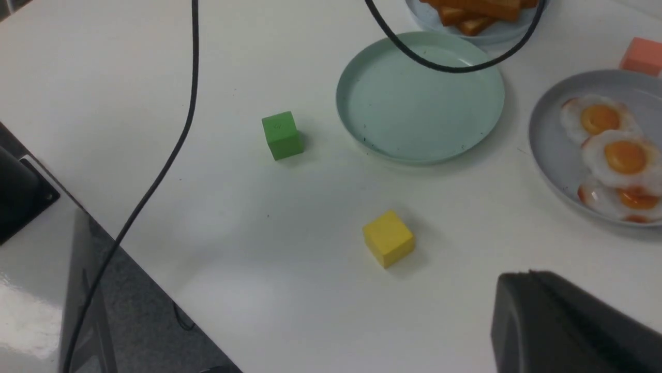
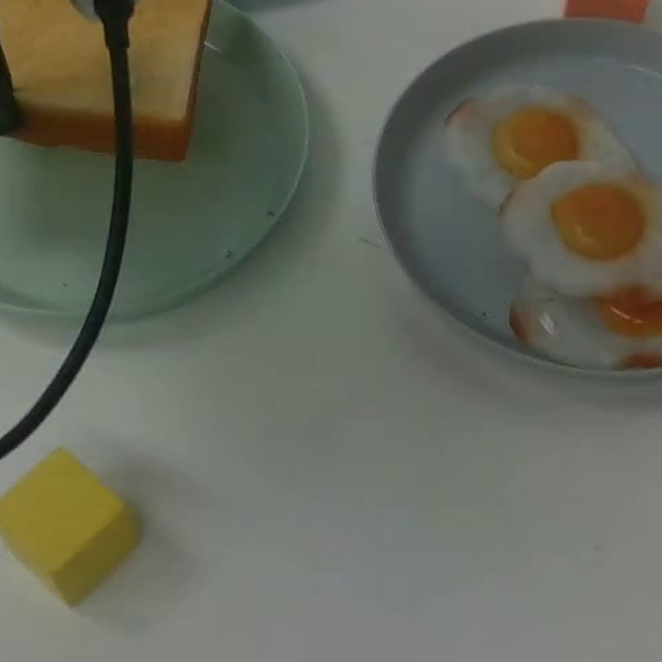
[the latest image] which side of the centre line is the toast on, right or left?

left

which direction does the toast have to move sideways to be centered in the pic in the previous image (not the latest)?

left

